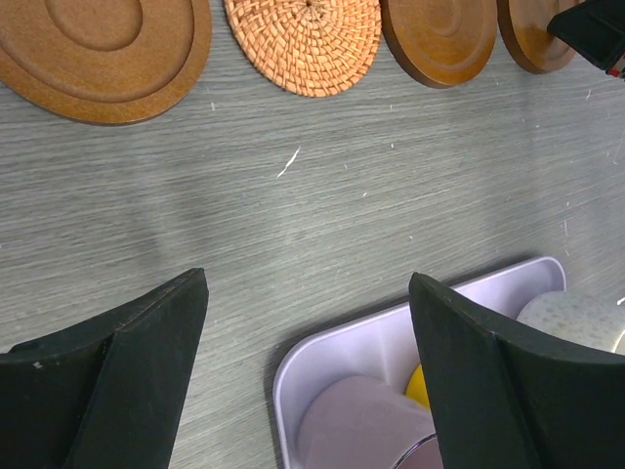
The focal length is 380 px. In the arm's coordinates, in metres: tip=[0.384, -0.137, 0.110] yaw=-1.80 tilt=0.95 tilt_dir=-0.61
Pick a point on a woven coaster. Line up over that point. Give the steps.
Woven coaster: pixel (313, 46)
Going straight down, the gripper lands at: (238, 259)
Error right in the picture ≈ 0.044 m
Error up in the picture ≈ 0.132 m
Picture right, in the arm's axes = (cos(yaw), sin(yaw)) = (cos(-1.80), sin(-1.80)) = (-0.227, -0.974)
Picture up, in the arm's axes = (-sin(yaw), cos(yaw)) = (0.974, -0.227)
Move = error right × picture right + error up × picture up = 0.044 × (-0.227, -0.974) + 0.132 × (0.974, -0.227) = (0.119, -0.073) m
Goal = tip + move = (0.384, -0.137) + (0.119, -0.073) = (0.503, -0.210) m
Distance to move = √(0.119² + (-0.073)²) = 0.140 m
Lined up to begin with (within 0.02 m)? 0.140 ≥ 0.02, so no
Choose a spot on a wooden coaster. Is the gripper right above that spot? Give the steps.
Wooden coaster: pixel (441, 39)
Going straight down, the gripper lands at: (238, 259)
Error right in the picture ≈ 0.148 m
Error up in the picture ≈ 0.159 m
Picture right, in the arm's axes = (cos(yaw), sin(yaw)) = (cos(-1.80), sin(-1.80)) = (-0.227, -0.974)
Picture up, in the arm's axes = (-sin(yaw), cos(yaw)) = (0.974, -0.227)
Move = error right × picture right + error up × picture up = 0.148 × (-0.227, -0.974) + 0.159 × (0.974, -0.227) = (0.121, -0.180) m
Goal = tip + move = (0.384, -0.137) + (0.121, -0.180) = (0.505, -0.317) m
Distance to move = √(0.121² + (-0.180)²) = 0.217 m
Lined up (within 0.02 m)? 0.217 ≥ 0.02, so no
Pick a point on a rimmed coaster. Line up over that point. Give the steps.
Rimmed coaster: pixel (534, 49)
Going straight down, the gripper lands at: (238, 259)
Error right in the picture ≈ 0.254 m
Error up in the picture ≈ 0.174 m
Picture right, in the arm's axes = (cos(yaw), sin(yaw)) = (cos(-1.80), sin(-1.80)) = (-0.227, -0.974)
Picture up, in the arm's axes = (-sin(yaw), cos(yaw)) = (0.974, -0.227)
Move = error right × picture right + error up × picture up = 0.254 × (-0.227, -0.974) + 0.174 × (0.974, -0.227) = (0.112, -0.287) m
Goal = tip + move = (0.384, -0.137) + (0.112, -0.287) = (0.496, -0.424) m
Distance to move = √(0.112² + (-0.287)²) = 0.308 m
Lined up to begin with (within 0.02 m)? 0.308 ≥ 0.02, so no
